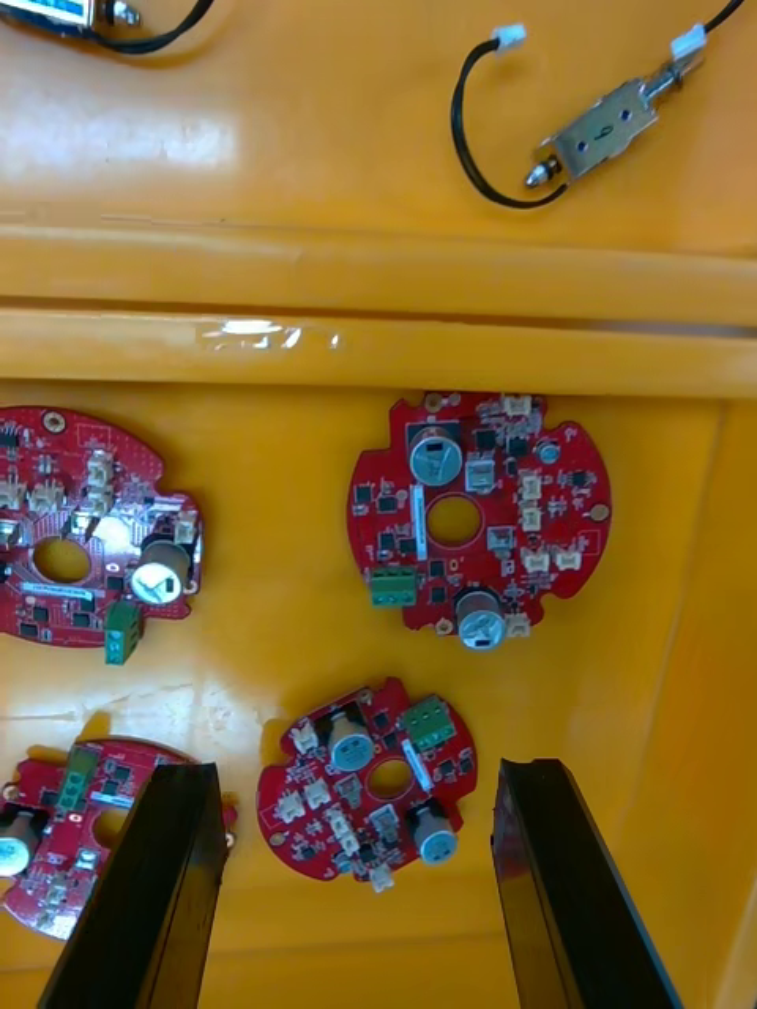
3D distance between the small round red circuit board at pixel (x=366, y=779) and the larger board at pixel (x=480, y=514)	11.7cm
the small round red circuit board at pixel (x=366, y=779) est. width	9.1cm
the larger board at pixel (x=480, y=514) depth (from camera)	21.8cm
